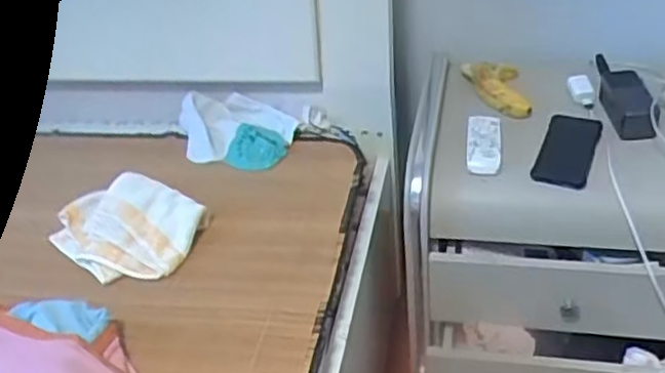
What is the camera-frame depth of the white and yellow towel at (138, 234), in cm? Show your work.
Edge pixels: (66, 204), (175, 269)
Physical span across the line of sight ~ 19.2 cm
Span in the image = sqrt((175 - 66)**2 + (269 - 204)**2) = 127 px
Focal length ~ 710 px
Depth = focal length * physical span / span in the image = 710 * 19.2 / 127 = 107.3 cm
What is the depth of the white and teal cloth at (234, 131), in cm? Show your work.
Edge pixels: (179, 122), (293, 138)
Physical span across the line of sight ~ 20.7 cm
Span in the image = sqrt((293 - 179)**2 + (138 - 122)**2) = 115 px
Depth = focal length * physical span / span in the image = 710 * 20.7 / 115 = 127.8 cm
